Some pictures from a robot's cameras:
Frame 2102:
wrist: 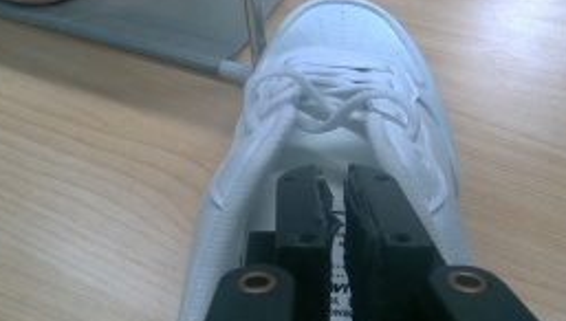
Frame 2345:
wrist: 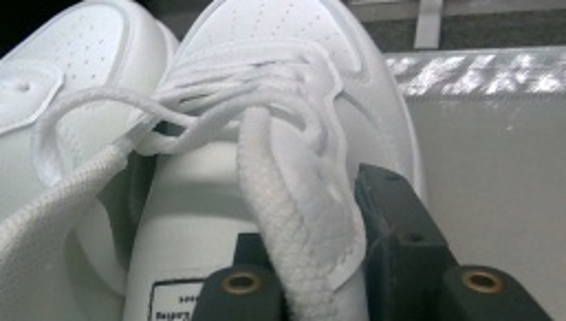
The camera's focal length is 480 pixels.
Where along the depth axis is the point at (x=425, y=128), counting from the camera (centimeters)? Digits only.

20.5

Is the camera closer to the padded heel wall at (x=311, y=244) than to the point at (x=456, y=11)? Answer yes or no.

yes

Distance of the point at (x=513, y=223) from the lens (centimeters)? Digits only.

17.2

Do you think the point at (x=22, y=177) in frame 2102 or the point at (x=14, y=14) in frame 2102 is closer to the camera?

point at (x=22, y=177) in frame 2102

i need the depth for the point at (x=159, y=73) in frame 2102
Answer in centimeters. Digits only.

32.2

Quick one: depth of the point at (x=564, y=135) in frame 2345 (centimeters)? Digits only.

18.6

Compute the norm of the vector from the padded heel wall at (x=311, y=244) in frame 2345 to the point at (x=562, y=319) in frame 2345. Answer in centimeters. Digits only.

11.7

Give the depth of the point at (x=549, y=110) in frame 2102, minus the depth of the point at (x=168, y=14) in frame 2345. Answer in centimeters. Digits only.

-145.2

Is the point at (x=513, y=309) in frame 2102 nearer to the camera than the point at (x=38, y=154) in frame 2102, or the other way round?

point at (x=513, y=309) in frame 2102

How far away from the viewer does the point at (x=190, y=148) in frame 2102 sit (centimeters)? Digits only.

27.8

